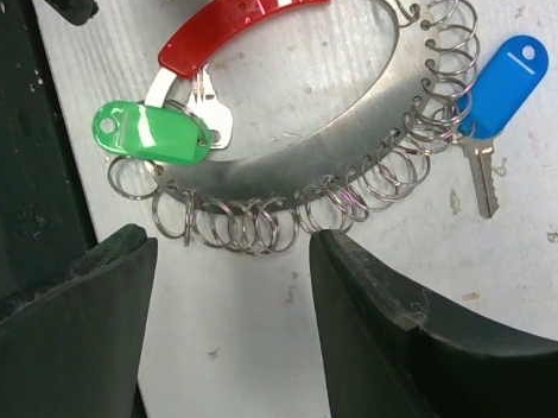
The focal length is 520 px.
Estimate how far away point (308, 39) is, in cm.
22.1
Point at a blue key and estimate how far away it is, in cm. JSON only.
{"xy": [511, 76], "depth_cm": 21.3}
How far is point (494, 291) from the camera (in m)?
0.222
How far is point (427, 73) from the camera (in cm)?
21.6
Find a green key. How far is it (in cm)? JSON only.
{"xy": [144, 132], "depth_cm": 21.2}
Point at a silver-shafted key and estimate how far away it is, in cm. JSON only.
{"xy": [479, 150], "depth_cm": 21.9}
